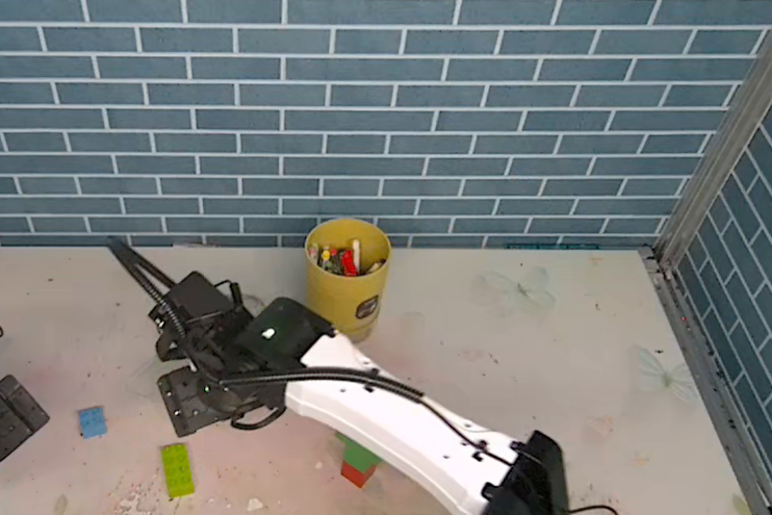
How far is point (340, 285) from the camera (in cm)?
102.1
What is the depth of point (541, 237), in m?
1.263
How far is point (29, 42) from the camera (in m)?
0.990
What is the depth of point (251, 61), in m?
1.010
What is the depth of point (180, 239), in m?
1.247
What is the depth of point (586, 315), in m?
1.170
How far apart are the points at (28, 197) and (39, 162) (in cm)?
7.1
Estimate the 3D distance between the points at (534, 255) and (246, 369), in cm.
82.8
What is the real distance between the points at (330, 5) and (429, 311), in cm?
46.4
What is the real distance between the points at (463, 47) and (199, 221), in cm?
47.9
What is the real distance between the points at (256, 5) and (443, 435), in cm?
62.3
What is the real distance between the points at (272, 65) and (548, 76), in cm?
37.4
